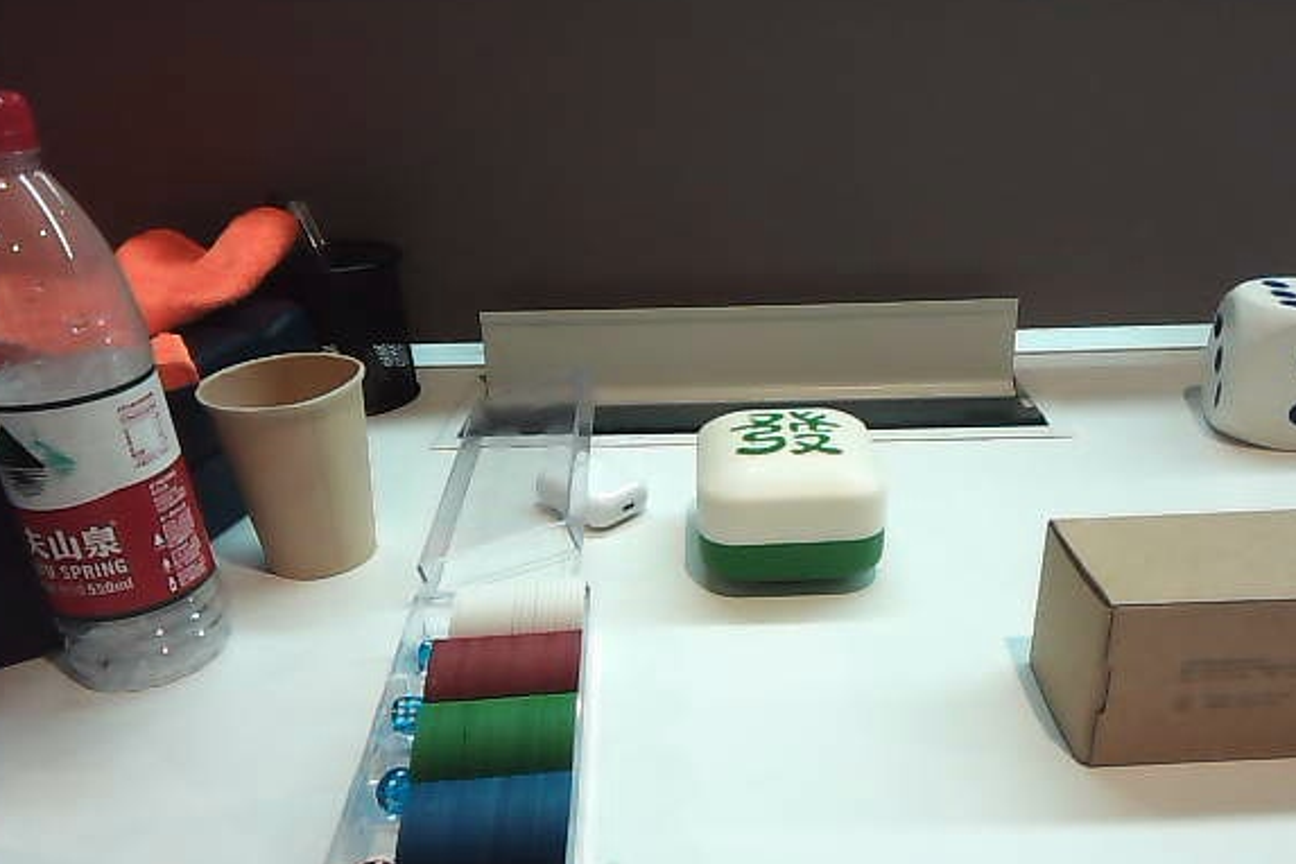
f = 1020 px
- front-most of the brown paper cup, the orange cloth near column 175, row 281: the brown paper cup
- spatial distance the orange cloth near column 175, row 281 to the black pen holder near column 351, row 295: 10.2 centimeters
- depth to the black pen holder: 66.9 centimeters
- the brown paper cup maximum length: 11.0 centimeters
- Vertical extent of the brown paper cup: 9.2 centimeters
